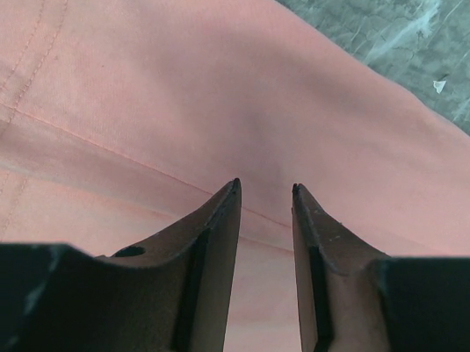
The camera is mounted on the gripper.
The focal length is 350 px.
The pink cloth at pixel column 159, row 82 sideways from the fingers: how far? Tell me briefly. I'd say 50mm to the left.
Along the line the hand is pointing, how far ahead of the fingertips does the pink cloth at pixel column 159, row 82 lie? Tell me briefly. 42mm ahead.
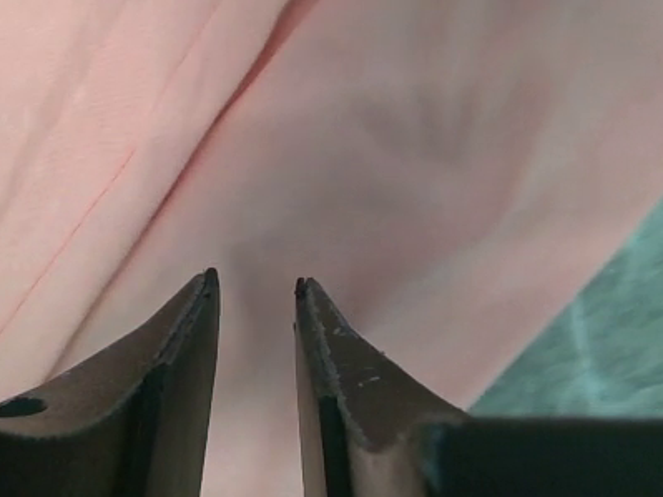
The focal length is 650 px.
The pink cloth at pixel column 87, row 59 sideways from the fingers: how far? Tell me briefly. I'd say 39mm to the left.
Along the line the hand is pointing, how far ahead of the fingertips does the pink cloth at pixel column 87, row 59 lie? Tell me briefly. 39mm ahead.
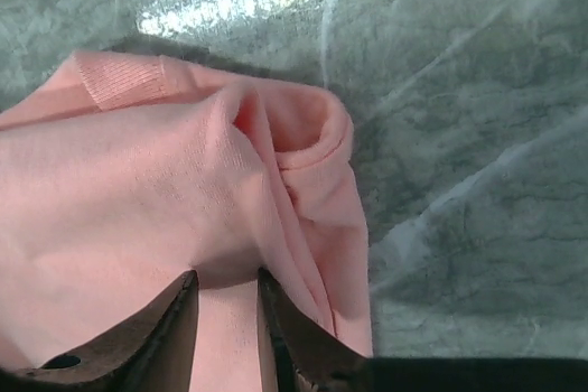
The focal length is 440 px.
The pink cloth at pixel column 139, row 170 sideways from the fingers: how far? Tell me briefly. I'd say 24mm to the left.
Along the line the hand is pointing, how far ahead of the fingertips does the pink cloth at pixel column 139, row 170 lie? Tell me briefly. 11mm ahead.
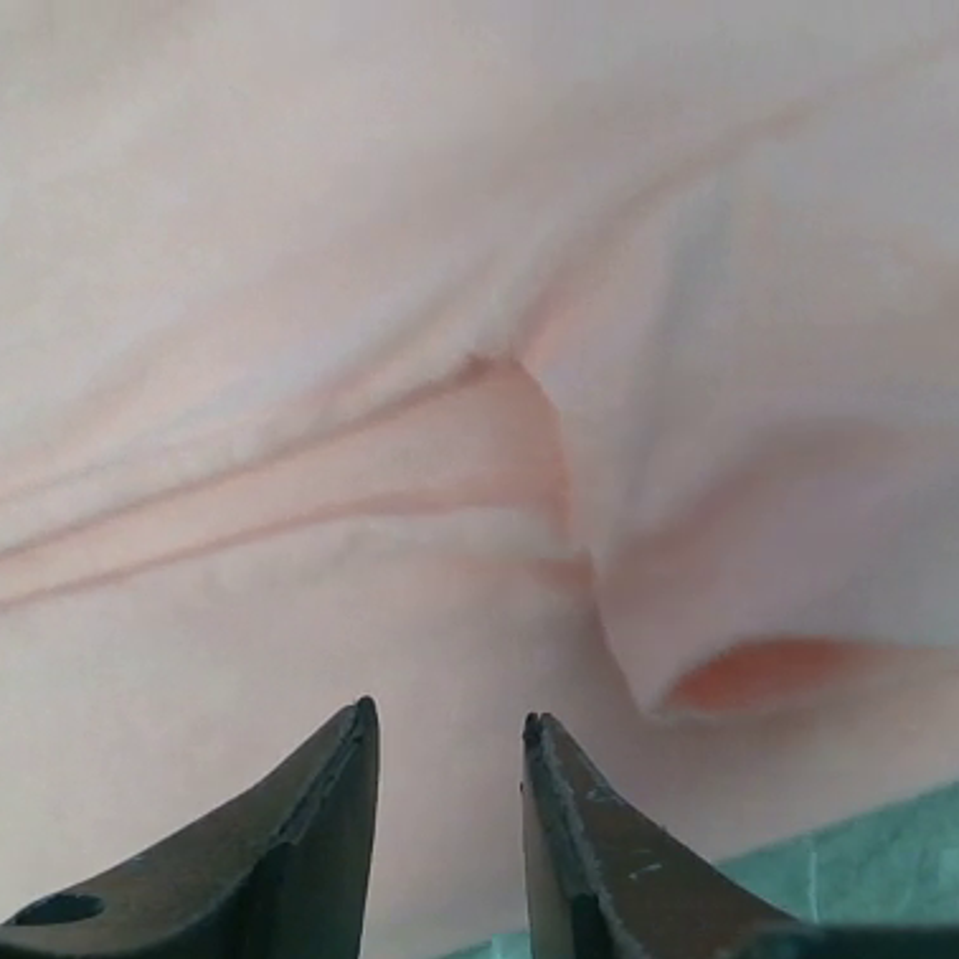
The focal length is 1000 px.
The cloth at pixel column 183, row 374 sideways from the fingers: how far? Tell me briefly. I'd say 59mm to the left.
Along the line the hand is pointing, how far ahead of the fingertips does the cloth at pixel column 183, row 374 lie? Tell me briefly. 88mm ahead.
